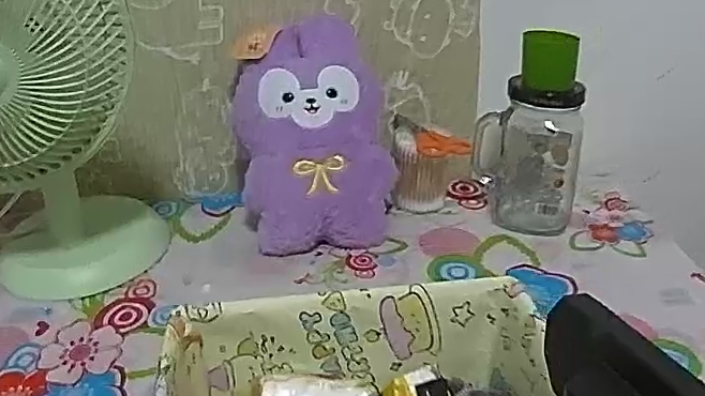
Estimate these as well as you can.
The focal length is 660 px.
Which direction, left or right, is a sideways-moving arm going if it passes over the green lid before the cotton-swab cup?

left

Reading the image from left to right, which do you come to first, the purple plush toy or the cotton-swab cup?

the purple plush toy

If you crop this photo from the bottom edge upward, is the green lid the last of the two to be cut away, compared with the cotton-swab cup?

yes

Starting your eye at the green lid in the image and moving it to the purple plush toy, does your gaze move right or left?

left

